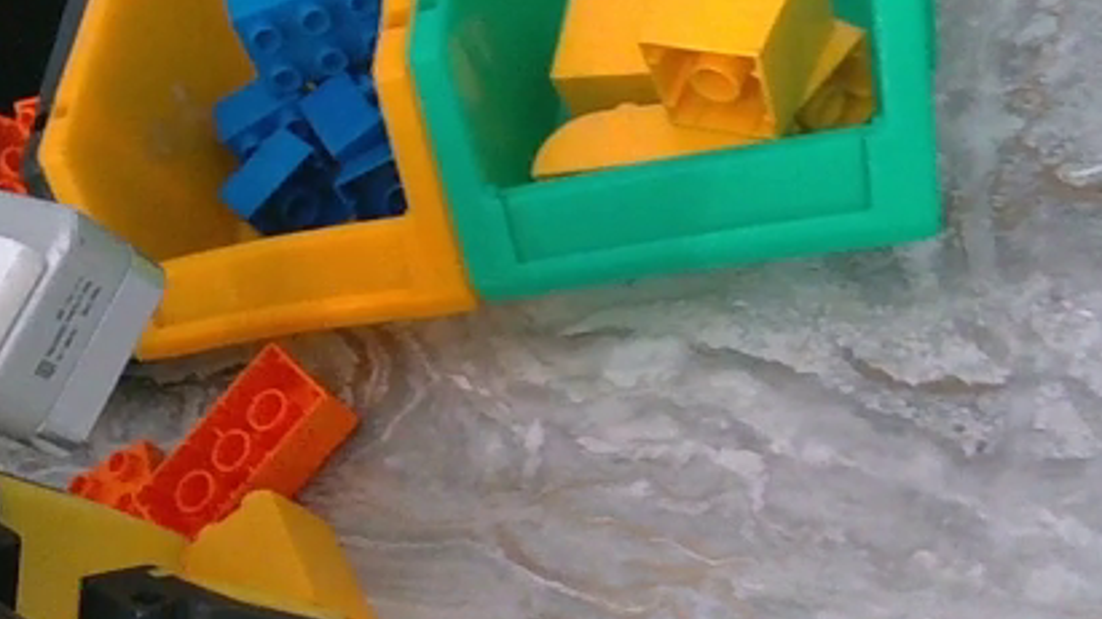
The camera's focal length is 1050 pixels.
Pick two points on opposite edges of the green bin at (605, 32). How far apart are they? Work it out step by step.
True size ≈ 12.2 cm
Edges: (413, 38), (933, 22)
Size in pixels = √((933 - 413)² + (38 - 22)²) = 520 px
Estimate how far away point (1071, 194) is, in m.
0.27
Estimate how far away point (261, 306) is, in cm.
30.7
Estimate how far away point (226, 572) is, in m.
0.28
